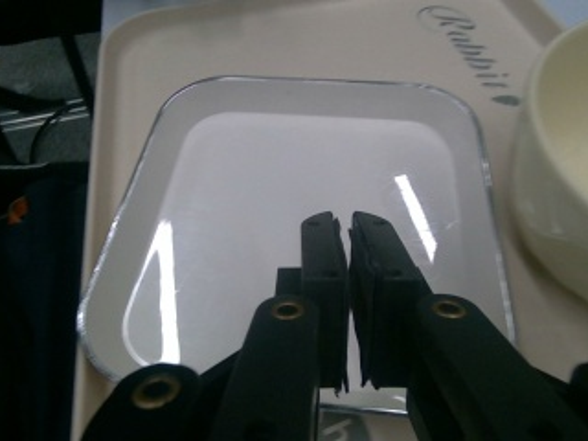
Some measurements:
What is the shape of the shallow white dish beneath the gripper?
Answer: It is roughly square with rounded corners.
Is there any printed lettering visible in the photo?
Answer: Yes, there is.
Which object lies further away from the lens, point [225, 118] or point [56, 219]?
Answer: Point [56, 219]
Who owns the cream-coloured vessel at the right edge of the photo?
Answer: The photo does not show who owns it, so I cannot tell.
